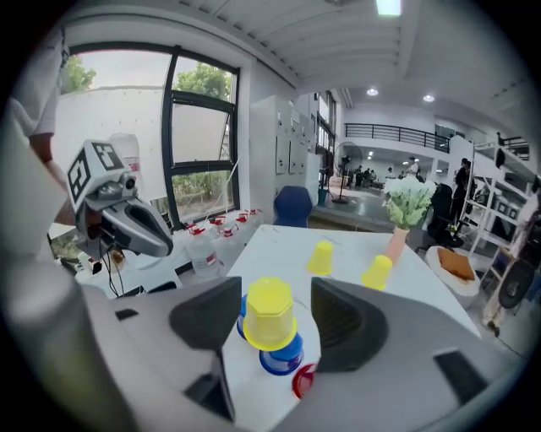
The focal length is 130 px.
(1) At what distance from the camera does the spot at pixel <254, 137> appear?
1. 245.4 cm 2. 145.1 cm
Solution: 2
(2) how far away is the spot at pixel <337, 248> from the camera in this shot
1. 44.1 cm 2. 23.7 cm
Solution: 1
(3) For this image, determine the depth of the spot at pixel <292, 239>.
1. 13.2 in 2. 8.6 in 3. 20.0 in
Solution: 3
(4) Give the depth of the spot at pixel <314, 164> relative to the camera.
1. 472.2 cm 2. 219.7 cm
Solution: 2
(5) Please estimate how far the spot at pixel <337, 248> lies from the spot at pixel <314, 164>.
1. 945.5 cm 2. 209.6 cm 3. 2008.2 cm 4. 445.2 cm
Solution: 2
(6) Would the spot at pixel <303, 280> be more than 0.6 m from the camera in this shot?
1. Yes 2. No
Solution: 2
